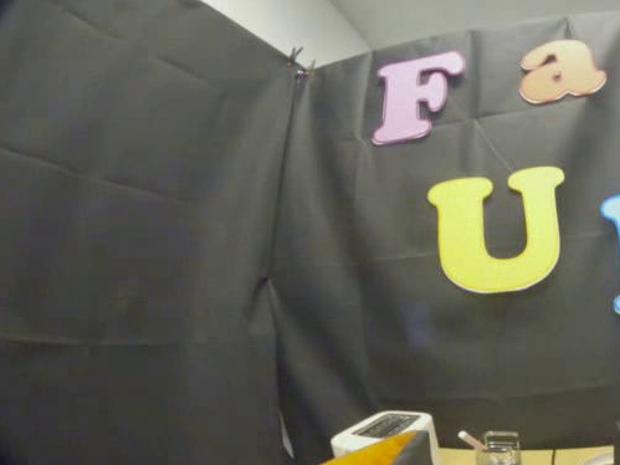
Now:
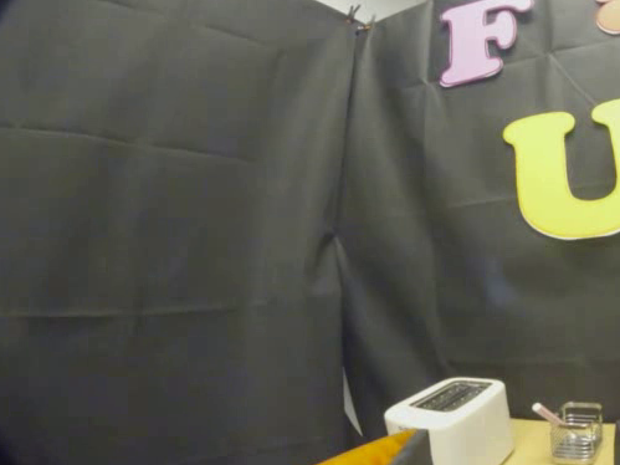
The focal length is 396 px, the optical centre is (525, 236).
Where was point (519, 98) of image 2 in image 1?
[444, 160]
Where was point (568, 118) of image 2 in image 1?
[486, 184]
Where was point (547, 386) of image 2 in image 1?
[466, 418]
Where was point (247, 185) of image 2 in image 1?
[192, 226]
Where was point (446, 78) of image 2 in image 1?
[378, 137]
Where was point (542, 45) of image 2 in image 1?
[468, 109]
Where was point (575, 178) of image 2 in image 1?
[491, 239]
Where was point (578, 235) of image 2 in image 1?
[492, 289]
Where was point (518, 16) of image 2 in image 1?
[450, 79]
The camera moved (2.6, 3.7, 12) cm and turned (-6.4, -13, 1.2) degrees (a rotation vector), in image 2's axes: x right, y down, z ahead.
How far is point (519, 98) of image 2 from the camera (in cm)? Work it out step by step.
In image 1: (444, 160)
Lens distortion: too large to triangulate
Depth: about 95.2 cm
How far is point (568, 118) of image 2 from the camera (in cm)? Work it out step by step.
In image 1: (486, 184)
Lens distortion: too large to triangulate
Depth: about 88.9 cm
